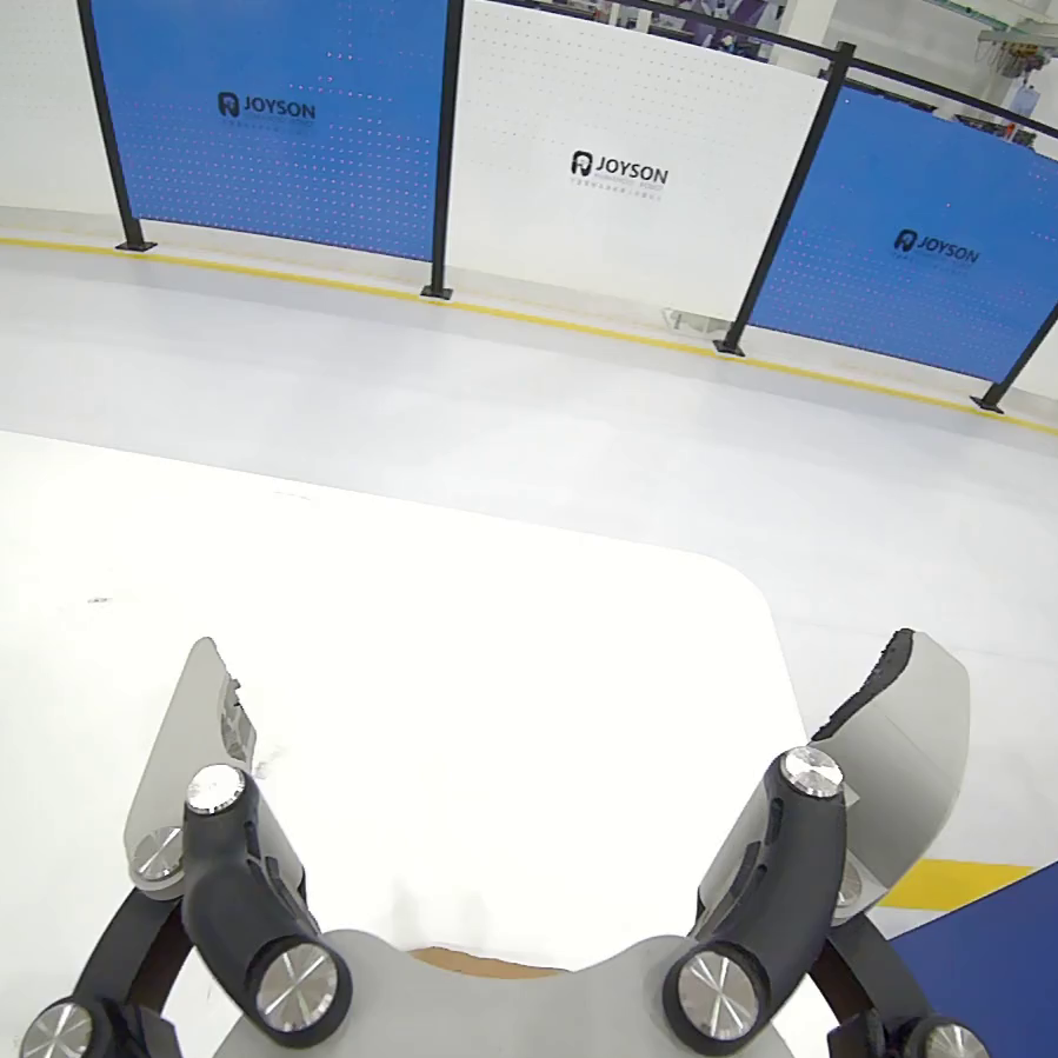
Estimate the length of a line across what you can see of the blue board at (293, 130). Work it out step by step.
Actual size ≈ 126.5 cm
Endpoints: (115, 130), (437, 130)
Apparent size = 437 - 115 = 322 px
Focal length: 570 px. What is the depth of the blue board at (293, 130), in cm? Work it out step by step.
Distance from the camera = focal length · actual size / apparent size = 570 · 126.5 / 322 = 223.9 cm
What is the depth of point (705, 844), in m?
0.281
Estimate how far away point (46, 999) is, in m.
0.199
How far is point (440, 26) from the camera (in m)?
1.910
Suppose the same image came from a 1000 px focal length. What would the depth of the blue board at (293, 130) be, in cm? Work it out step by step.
Distance from the camera = focal length · actual size / apparent size = 1000 · 126.5 / 322 = 392.9 cm
